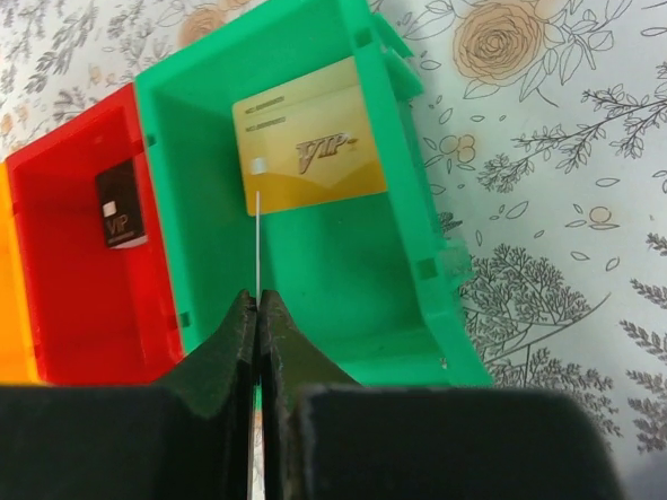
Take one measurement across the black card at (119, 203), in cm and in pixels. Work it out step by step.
Real span ≈ 5.5 cm
Opposite edges: (113, 168), (127, 247)
Span in the image = √((127 − 113)² + (247 − 168)²) = 80 px
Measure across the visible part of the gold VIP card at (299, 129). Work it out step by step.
Real span ≈ 6.7 cm
Opposite edges: (287, 83), (318, 203)
Span in the image = √((318 − 287)² + (203 − 83)²) = 124 px
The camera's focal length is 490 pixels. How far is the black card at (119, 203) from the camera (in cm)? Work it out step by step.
Distance = focal length × real span ÷ span in the image = 490 × 5.5 ÷ 80 = 33.7 cm
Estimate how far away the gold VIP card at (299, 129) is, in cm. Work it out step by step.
Distance = focal length × real span ÷ span in the image = 490 × 6.7 ÷ 124 = 26.5 cm
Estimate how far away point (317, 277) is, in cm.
27.2
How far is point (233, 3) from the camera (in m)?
0.309
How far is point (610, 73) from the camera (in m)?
0.205
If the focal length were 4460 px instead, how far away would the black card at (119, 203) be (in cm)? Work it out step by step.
Distance = focal length × real span ÷ span in the image = 4460 × 5.5 ÷ 80 = 306.6 cm
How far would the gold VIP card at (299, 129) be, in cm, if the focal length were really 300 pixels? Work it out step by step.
Distance = focal length × real span ÷ span in the image = 300 × 6.7 ÷ 124 = 16.2 cm
